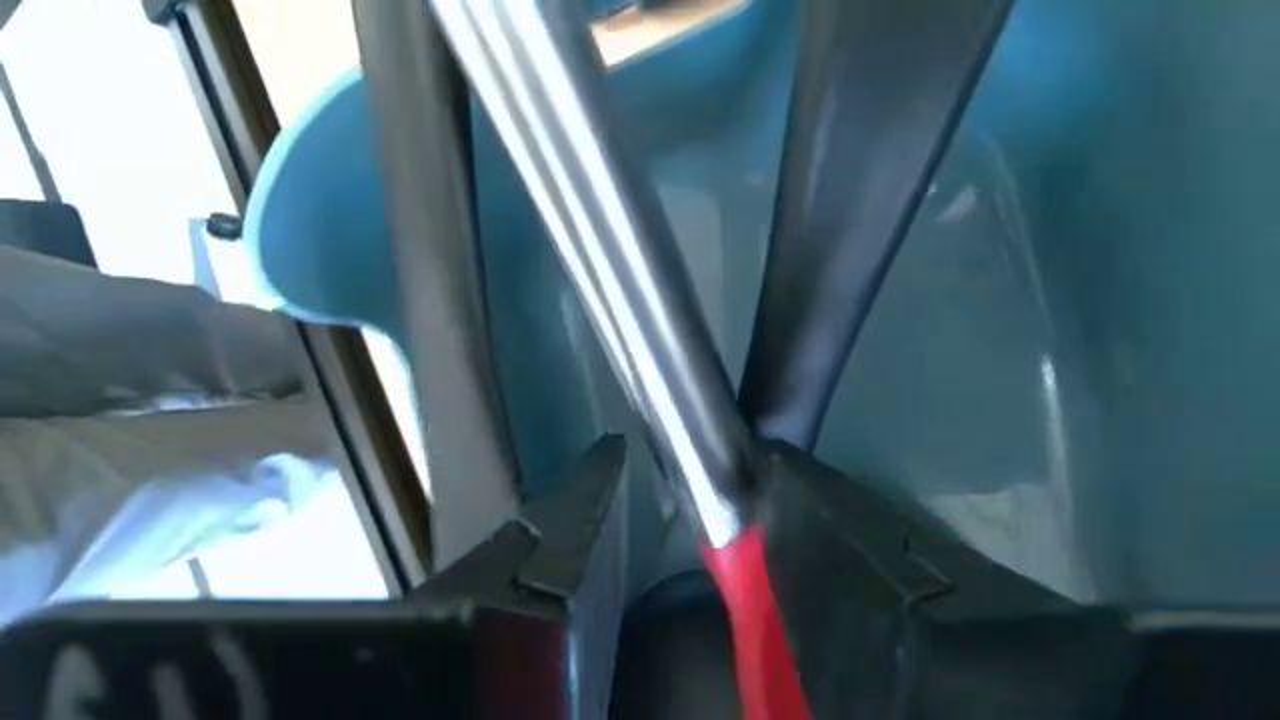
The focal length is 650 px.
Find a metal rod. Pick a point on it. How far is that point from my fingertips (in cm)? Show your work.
Where the fingertips would meet: pixel (699, 466), depth ~ 10.9 cm
Metal rod: pixel (523, 41), depth ~ 7.8 cm
Ahead = object depth - fingertip depth = 7.8 - 10.9 = -3.1 cm
Right of the fingertips ~ -2.4 cm
Down from the fingertips ~ -5.7 cm
Total distance = sqrt(ahead**2 + right**2 + down**2) = sqrt((-3.1)**2 + (-2.4)**2 + (-5.7)**2) = 6.9 cm
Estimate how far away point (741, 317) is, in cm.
16.2
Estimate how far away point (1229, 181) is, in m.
0.116
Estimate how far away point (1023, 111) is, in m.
0.131
